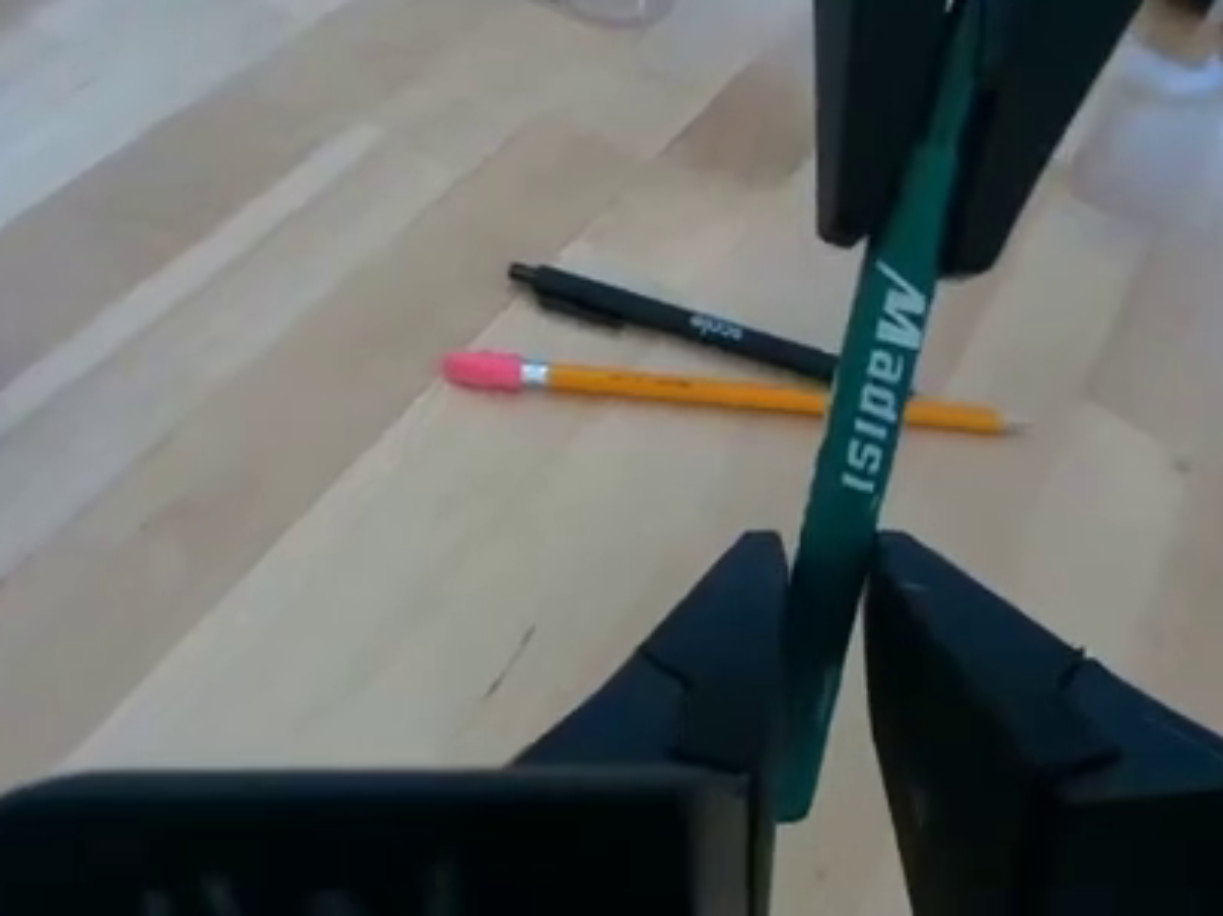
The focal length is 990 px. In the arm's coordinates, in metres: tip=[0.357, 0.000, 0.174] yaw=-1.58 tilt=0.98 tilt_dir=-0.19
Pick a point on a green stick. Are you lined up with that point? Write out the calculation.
Green stick: at (862, 415)
Where the gripper would land if lowered vertically: (826, 594)
Gap right in the image ≈ -0.003 m
Gap up in the image ≈ 0.009 m
Image right, in the arm's axes = (cos(yaw), sin(yaw)) = (cos(-1.58), sin(-1.58)) = (-0.009, -1.000)
Image up, in the arm's axes = (-sin(yaw), cos(yaw)) = (1.000, -0.009)
Move = gap right × image right + gap up × image up = -0.003 × (-0.009, -1.000) + 0.009 × (1.000, -0.009) = (0.009, 0.003) m
Target = tip + move = (0.357, 0.000) + (0.009, 0.003) = (0.366, 0.003) m
Length of the move = √(0.009² + 0.003²) = 0.009 m
Lined up (within 0.02 m)? 0.009 < 0.02, so yes
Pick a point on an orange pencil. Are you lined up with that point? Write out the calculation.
Orange pencil: at (728, 391)
Where the gripper would land if lowered vertically: (826, 594)
Gap right in the image ≈ 0.030 m, ignoring height (the point only appears left of the landing spot because of the viewpoint)
Gap up in the image ≈ 0.152 m
Image right, in the arm's axes = (cos(yaw), sin(yaw)) = (cos(-1.58), sin(-1.58)) = (-0.009, -1.000)
Image up, in the arm's axes = (-sin(yaw), cos(yaw)) = (1.000, -0.009)
Move = gap right × image right + gap up × image up = 0.030 × (-0.009, -1.000) + 0.152 × (1.000, -0.009) = (0.152, -0.031) m
Target = tip + move = (0.357, 0.000) + (0.152, -0.031) = (0.509, -0.031) m
Length of the move = √(0.152² + (-0.031)²) = 0.155 m
Lined up (within 0.02 m)? 0.155 ≥ 0.02, so no
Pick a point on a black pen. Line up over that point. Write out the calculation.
Black pen: at (664, 318)
Where the gripper would land if lowered vertically: (826, 594)
Gap right in the image ≈ 0.006 m, ignoring height (the point only appears left of the landing spot because of the viewpoint)
Gap up in the image ≈ 0.177 m
Image right, in the arm's axes = (cos(yaw), sin(yaw)) = (cos(-1.58), sin(-1.58)) = (-0.009, -1.000)
Image up, in the arm's axes = (-sin(yaw), cos(yaw)) = (1.000, -0.009)
Move = gap right × image right + gap up × image up = 0.006 × (-0.009, -1.000) + 0.177 × (1.000, -0.009) = (0.177, -0.008) m
Target = tip + move = (0.357, 0.000) + (0.177, -0.008) = (0.534, -0.008) m
Length of the move = √(0.177² + (-0.008)²) = 0.177 m
Lined up before moving (within 0.02 m)? 0.177 ≥ 0.02, so no
